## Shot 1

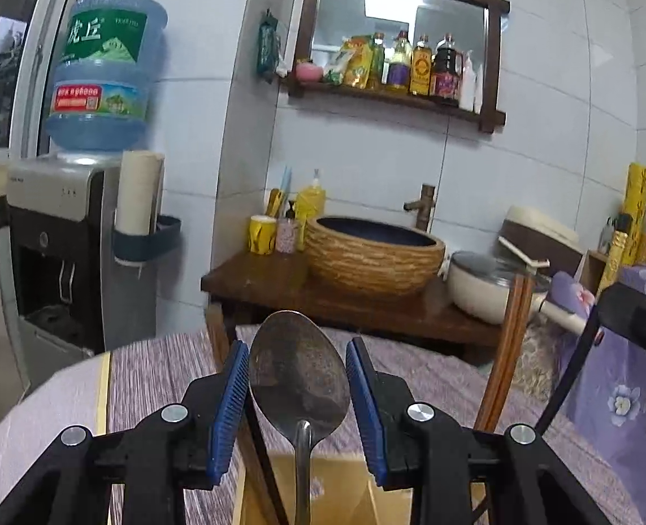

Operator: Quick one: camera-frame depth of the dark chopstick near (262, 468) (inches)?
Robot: 5.7 inches.
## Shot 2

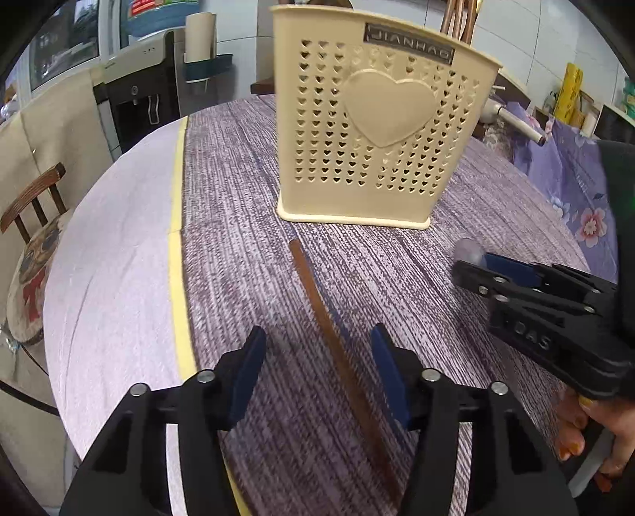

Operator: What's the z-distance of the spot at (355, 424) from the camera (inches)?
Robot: 4.1 inches.
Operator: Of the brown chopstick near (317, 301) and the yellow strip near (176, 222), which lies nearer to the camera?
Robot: The brown chopstick.
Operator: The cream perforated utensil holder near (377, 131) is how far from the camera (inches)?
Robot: 5.1 inches.
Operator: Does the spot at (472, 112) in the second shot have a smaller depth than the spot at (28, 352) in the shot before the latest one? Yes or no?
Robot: Yes.
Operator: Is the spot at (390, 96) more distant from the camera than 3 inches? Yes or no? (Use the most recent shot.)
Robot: Yes.
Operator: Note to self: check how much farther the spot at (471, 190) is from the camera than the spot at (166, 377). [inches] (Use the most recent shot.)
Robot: 6.0 inches.
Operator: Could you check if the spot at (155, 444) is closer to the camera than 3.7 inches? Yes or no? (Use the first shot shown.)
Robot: Yes.
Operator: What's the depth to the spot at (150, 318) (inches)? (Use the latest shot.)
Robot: 5.0 inches.
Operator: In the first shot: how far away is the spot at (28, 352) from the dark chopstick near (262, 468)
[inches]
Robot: 37.2 inches.
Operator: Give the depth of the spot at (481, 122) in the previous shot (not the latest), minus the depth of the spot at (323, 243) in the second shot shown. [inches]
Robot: 32.5 inches.
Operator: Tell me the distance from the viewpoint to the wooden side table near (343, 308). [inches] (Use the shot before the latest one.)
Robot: 30.0 inches.
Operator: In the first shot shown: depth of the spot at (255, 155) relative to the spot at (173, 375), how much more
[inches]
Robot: 23.7 inches.
